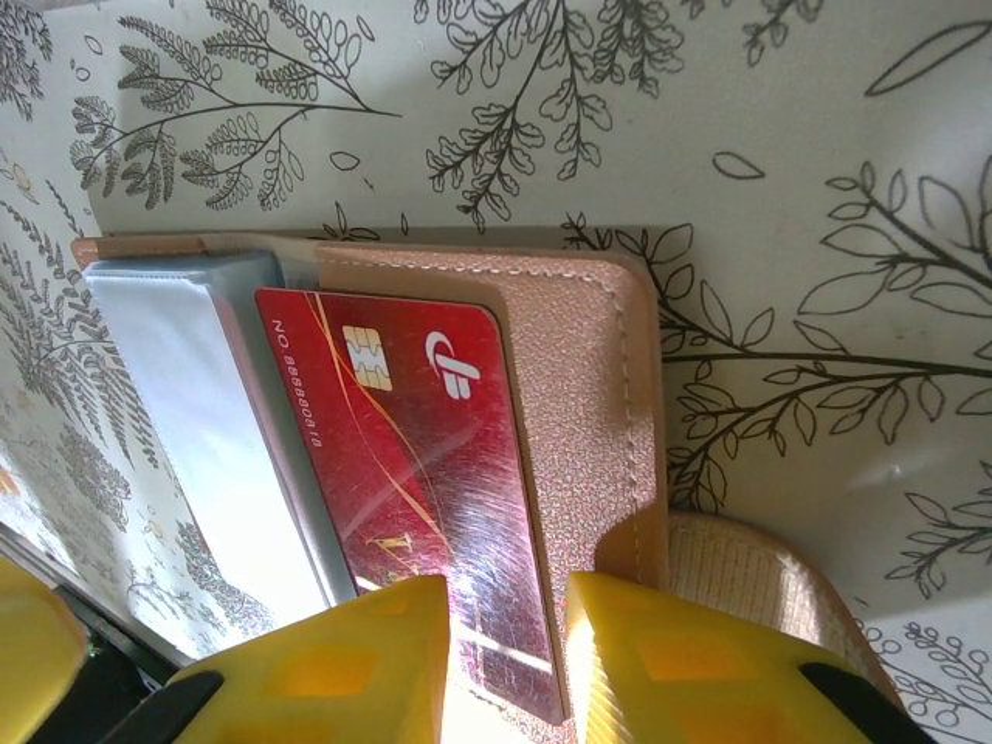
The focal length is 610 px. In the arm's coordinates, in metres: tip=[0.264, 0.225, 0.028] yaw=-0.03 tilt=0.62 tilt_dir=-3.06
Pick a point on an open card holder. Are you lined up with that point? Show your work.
Open card holder: at (597, 388)
Spot straight below the gripper: (534, 571)
Gap right in the picture ≈ 0.008 m
Gap up in the picture ≈ 0.036 m
Picture right, in the arm's axes = (cos(yaw), sin(yaw)) = (cos(-0.03), sin(-0.03)) = (1.000, -0.030)
Picture up, in the arm's axes = (-sin(yaw), cos(yaw)) = (0.030, 1.000)
Move = gap right × picture right + gap up × picture up = 0.008 × (1.000, -0.030) + 0.036 × (0.030, 1.000) = (0.009, 0.036) m
Target = tip + move = (0.264, 0.225) + (0.009, 0.036) = (0.273, 0.261) m
Distance to move = √(0.009² + 0.036²) = 0.037 m
Lined up (within 0.02 m)? 0.037 ≥ 0.02, so no
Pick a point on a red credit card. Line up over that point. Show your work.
Red credit card: at (419, 450)
Spot straight below the gripper: (534, 571)
Gap right in the picture ≈ -0.023 m
Gap up in the picture ≈ 0.015 m
Picture right, in the arm's axes = (cos(yaw), sin(yaw)) = (cos(-0.03), sin(-0.03)) = (1.000, -0.030)
Picture up, in the arm's axes = (-sin(yaw), cos(yaw)) = (0.030, 1.000)
Move = gap right × picture right + gap up × picture up = -0.023 × (1.000, -0.030) + 0.015 × (0.030, 1.000) = (-0.023, 0.016) m
Target = tip + move = (0.264, 0.225) + (-0.023, 0.016) = (0.241, 0.241) m
Distance to move = √((-0.023)² + 0.016²) = 0.028 m
Lined up to begin with (within 0.02 m)? 0.028 ≥ 0.02, so no
